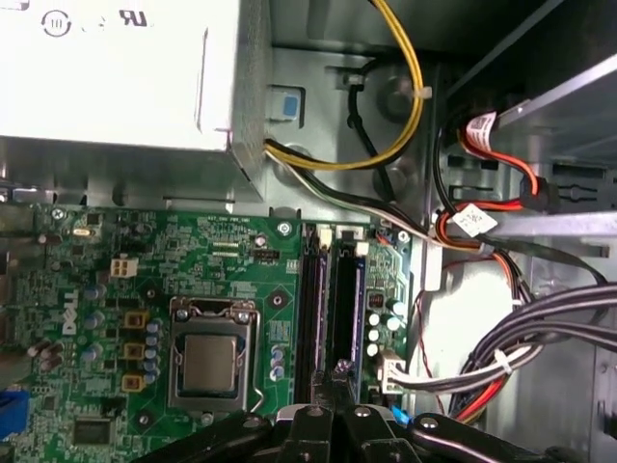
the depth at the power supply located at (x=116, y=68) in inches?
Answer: That's 3.4 inches.
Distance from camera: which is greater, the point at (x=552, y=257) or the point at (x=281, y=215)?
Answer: The point at (x=281, y=215) is the more distant one.
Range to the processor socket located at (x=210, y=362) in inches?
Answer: 8.7 inches.
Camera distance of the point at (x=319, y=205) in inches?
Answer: 9.5 inches.
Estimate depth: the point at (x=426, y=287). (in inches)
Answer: 9.5 inches or so.
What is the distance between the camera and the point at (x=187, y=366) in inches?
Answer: Maybe 8.7 inches.
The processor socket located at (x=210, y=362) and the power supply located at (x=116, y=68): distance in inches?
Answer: Just about 6.9 inches.
